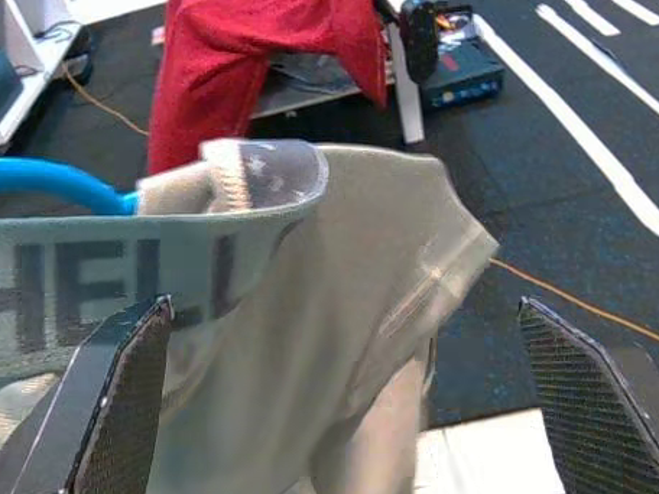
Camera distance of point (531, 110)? I'd say 140.8 cm.
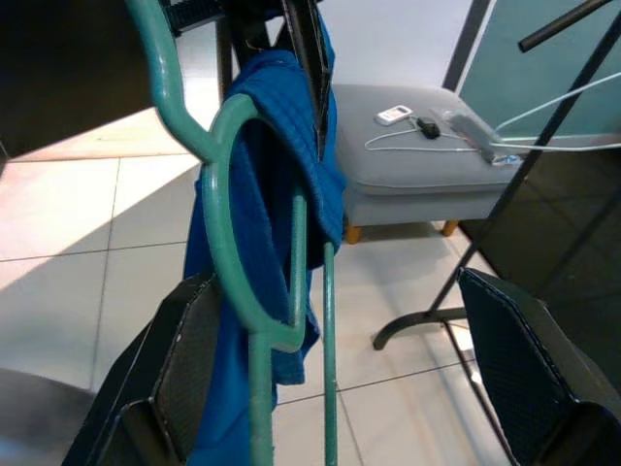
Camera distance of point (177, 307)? I'd say 8.2 cm.
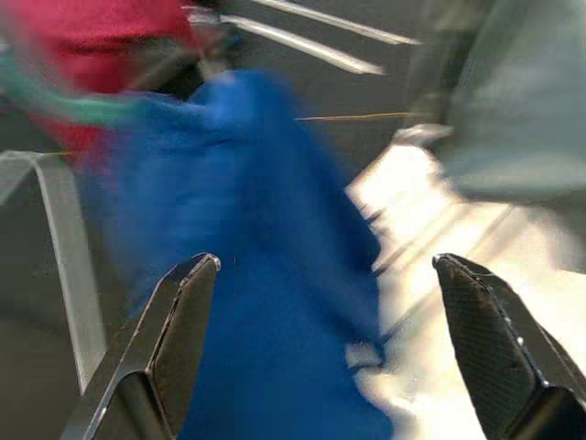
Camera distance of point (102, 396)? I'd say 6.2 cm.
